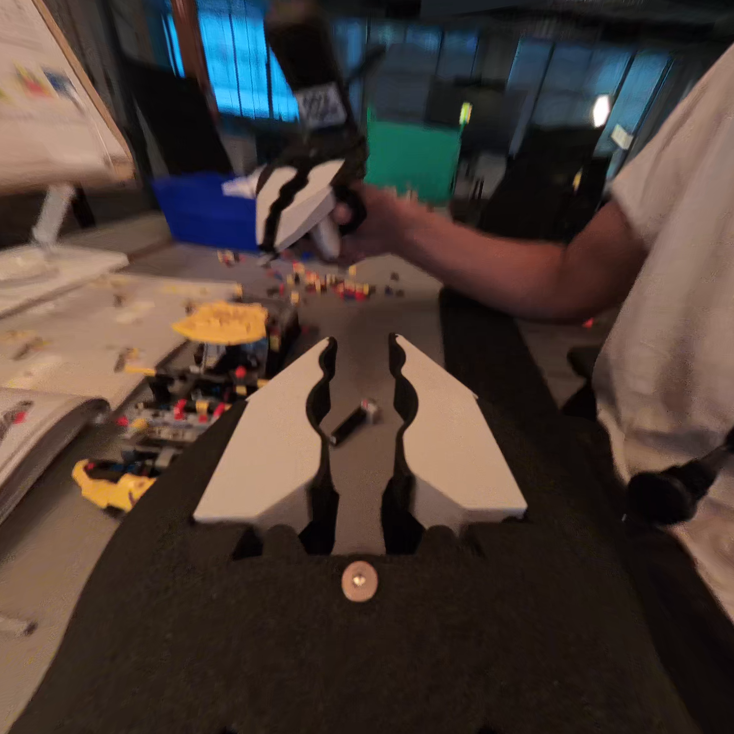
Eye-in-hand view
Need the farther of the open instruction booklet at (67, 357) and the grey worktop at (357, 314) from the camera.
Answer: the grey worktop
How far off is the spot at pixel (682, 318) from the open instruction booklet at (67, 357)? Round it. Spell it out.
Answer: forty-nine centimetres
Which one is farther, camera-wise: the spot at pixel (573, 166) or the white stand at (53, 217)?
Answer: the spot at pixel (573, 166)
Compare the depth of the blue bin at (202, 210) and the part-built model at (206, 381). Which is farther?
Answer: the blue bin
